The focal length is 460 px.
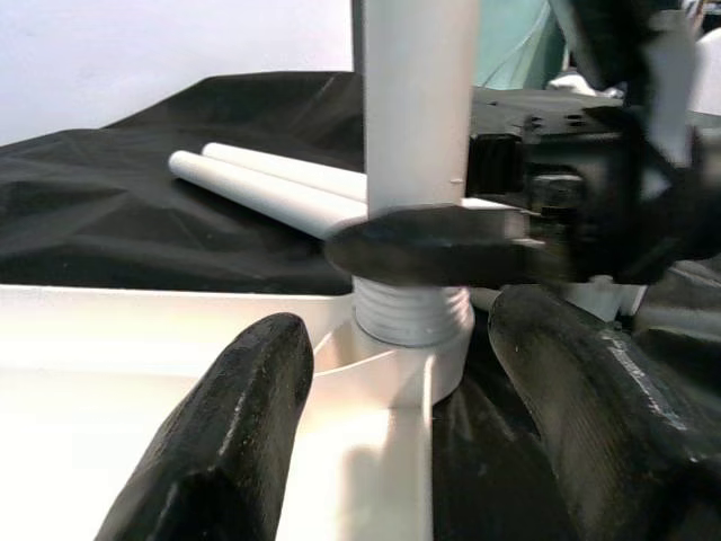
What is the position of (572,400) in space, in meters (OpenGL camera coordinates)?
(0.032, -0.020, -0.071)

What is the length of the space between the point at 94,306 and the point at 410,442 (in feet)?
0.435

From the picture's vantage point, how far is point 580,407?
0.069m

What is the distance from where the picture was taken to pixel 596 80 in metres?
0.136

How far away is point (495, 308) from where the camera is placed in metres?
0.104

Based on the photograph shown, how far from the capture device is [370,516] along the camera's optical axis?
0.475 feet

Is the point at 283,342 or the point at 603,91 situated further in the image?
the point at 603,91

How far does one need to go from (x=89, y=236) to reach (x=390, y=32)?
21.6 cm

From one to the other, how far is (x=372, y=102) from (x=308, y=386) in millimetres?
97

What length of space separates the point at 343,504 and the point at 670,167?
5.77 inches

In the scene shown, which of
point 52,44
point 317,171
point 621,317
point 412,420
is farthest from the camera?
point 52,44

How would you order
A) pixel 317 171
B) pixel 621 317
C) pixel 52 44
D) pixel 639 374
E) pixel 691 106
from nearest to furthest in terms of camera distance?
1. pixel 639 374
2. pixel 691 106
3. pixel 621 317
4. pixel 317 171
5. pixel 52 44

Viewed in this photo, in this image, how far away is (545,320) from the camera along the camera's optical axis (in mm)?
82

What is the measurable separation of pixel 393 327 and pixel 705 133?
0.382 feet

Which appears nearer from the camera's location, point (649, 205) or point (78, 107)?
point (649, 205)

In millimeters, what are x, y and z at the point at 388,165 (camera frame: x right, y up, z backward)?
(7, 38, -155)

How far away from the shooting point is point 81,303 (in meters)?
0.173

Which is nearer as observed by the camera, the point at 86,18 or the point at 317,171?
the point at 317,171

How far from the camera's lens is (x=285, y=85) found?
1.626 feet

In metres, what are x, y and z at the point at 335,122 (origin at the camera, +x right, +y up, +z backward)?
(-0.033, 0.150, -0.441)

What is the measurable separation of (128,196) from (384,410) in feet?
0.774

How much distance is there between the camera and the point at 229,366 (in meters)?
0.073

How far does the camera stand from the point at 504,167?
17.3cm
